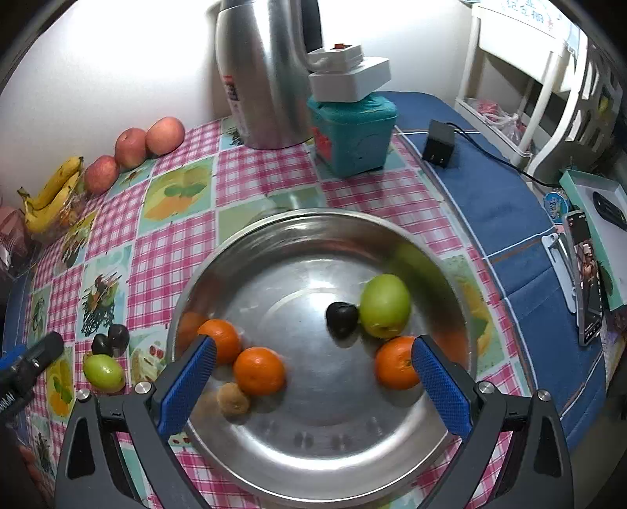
Checking: how far is the spot at 476,269 from my camera right now? (Unit: millimeters) Answer in JSON. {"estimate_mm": 196}
Are the camera and the spot at 144,359 more than 70 millimeters apart? Answer in JSON. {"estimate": true}
Estimate the distance between the camera and the spot at 168,310. (Unit: millimeters) Answer in JSON. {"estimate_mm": 201}
In terms of distance to the camera, which is greater: the spot at 220,367 or the spot at 131,228? Answer in JSON. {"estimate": "spot at 131,228"}
Could you estimate how far the spot at 254,120 is from the camera? (Unit: millimeters) Answer in JSON. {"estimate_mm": 256}
